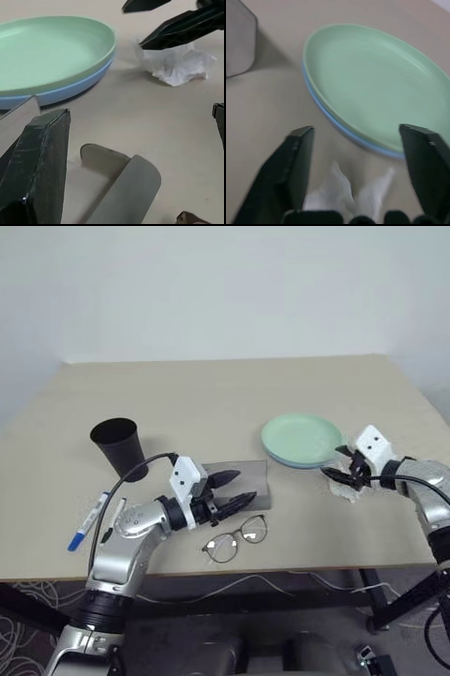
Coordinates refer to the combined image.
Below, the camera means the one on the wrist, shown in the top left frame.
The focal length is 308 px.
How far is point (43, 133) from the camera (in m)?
0.08
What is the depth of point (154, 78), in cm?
31.9
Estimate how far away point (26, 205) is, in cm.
6.0
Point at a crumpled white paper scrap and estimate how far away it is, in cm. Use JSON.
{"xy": [177, 63], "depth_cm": 32.4}
